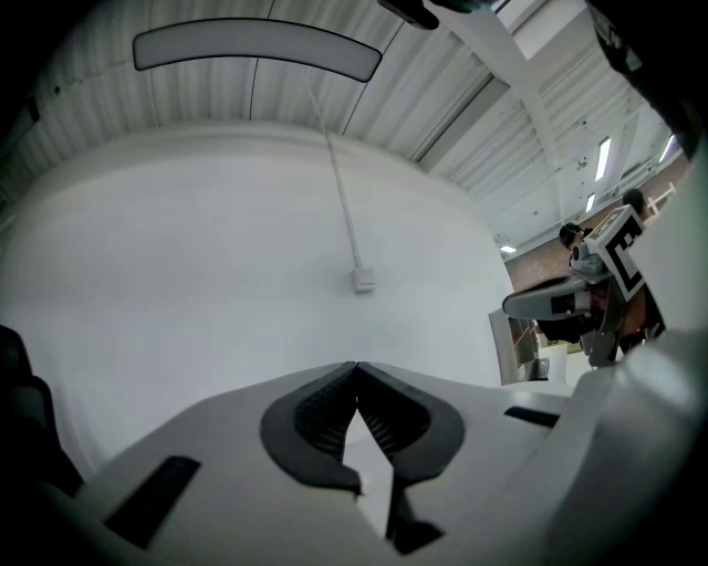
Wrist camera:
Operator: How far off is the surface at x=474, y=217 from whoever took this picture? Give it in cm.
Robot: The depth is 155.7 cm.
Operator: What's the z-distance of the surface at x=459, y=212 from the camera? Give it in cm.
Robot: The camera is 138.2 cm from the surface at x=459, y=212.
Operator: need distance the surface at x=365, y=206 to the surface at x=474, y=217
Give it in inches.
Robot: Around 60.2 in, point to point.
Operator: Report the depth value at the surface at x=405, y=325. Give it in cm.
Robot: Roughly 68.6 cm from the viewpoint.
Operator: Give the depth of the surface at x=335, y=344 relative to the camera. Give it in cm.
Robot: Depth: 54.7 cm.
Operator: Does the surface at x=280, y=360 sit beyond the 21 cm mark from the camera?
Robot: Yes
